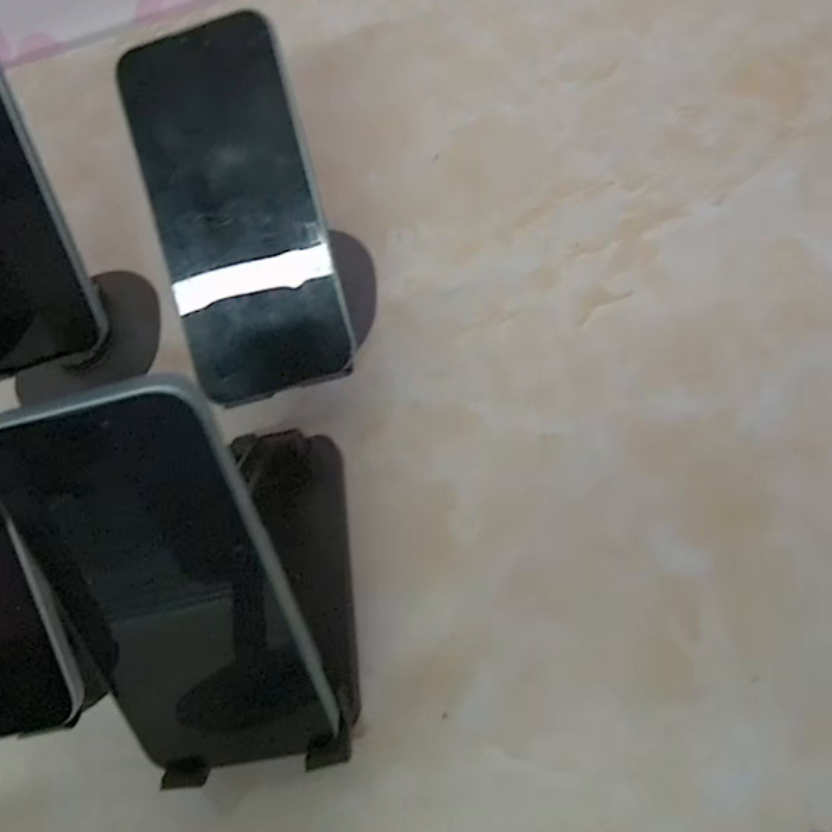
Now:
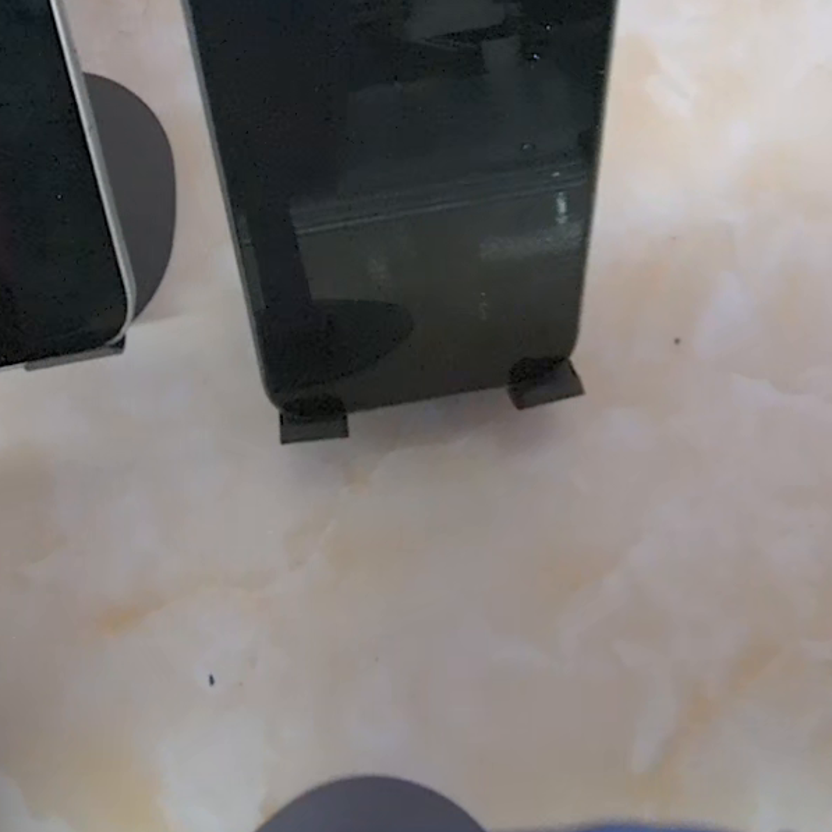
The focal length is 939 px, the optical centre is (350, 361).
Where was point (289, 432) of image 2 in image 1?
[168, 783]
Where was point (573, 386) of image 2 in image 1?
[345, 755]
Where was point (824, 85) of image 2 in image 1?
[571, 517]
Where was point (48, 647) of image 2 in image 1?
out of view
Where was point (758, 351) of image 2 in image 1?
[499, 726]
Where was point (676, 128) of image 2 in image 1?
[464, 553]
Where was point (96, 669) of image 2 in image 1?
out of view
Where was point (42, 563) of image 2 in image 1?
out of view
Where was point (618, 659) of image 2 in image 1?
out of view
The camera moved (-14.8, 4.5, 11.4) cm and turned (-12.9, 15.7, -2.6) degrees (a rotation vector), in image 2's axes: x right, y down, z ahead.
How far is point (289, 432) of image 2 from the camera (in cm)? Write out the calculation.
Match in image 1: (168, 783)
Lens distortion: small, but non-square pixels can throw off triangulation
Estimated depth ~ 21.2 cm
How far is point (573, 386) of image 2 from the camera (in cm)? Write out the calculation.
Match in image 1: (345, 755)
Lens distortion: small, but non-square pixels can throw off triangulation
Estimated depth ~ 21.3 cm
